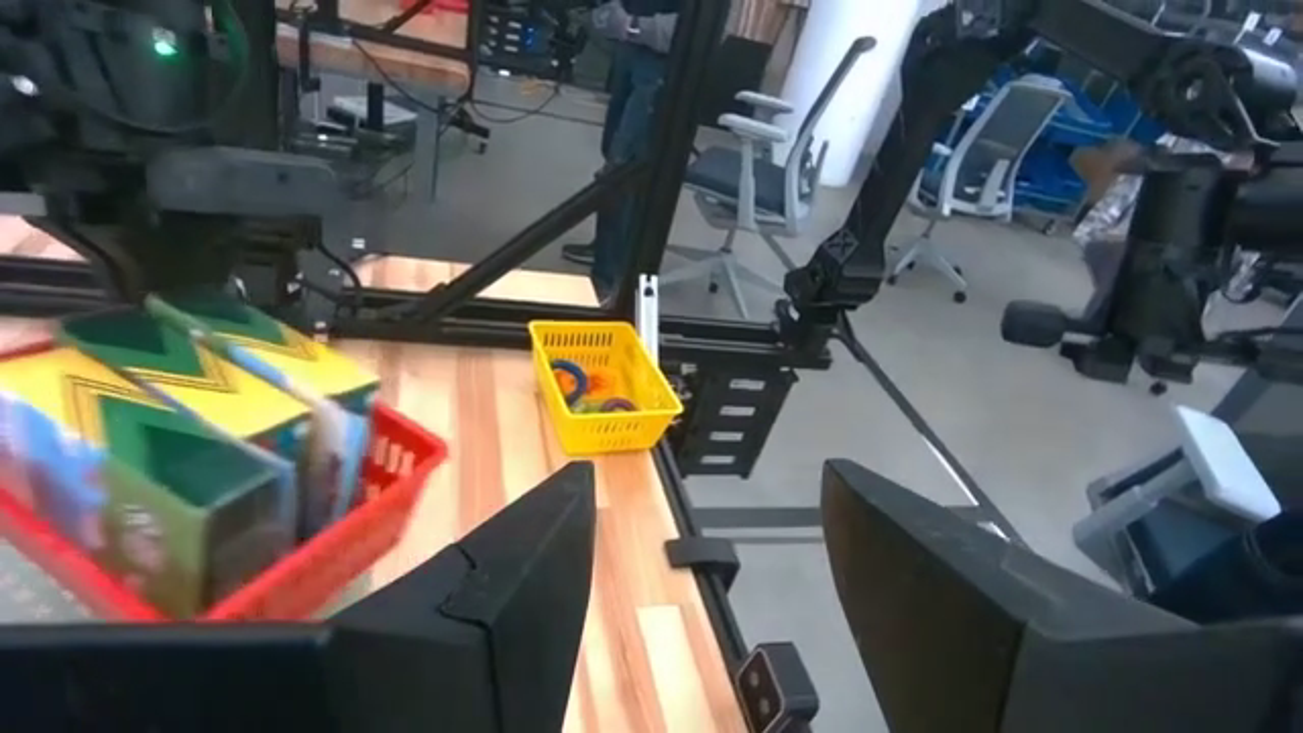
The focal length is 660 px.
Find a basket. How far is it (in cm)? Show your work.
Location: (599, 345)
Endpoints: (542, 391), (664, 377)
Size in the image = √((664 - 542)² + (391 - 377)²) = 123 px
Real size ≈ 12.2 cm
Depth = focal length × real size / size in the image = 660 × 12.2 / 123 = 65.5 cm
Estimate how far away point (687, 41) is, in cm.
58.3
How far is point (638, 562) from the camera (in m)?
0.525
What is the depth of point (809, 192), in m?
2.688
